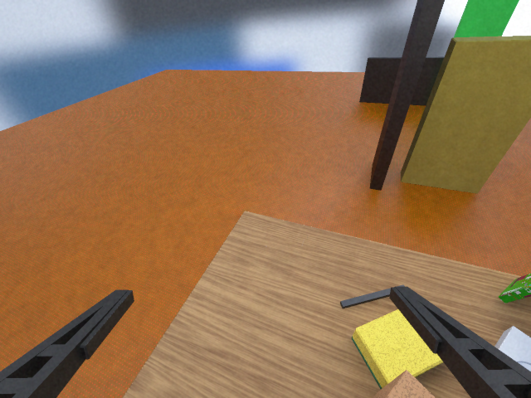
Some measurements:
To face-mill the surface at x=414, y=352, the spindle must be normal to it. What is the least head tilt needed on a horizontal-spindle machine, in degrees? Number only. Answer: 90
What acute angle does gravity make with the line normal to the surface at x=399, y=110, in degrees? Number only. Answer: 90
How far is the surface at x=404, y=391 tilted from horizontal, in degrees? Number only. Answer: 0
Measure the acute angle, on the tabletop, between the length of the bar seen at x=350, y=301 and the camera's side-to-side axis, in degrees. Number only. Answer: 12
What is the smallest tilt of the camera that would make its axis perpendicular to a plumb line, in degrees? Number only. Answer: 41
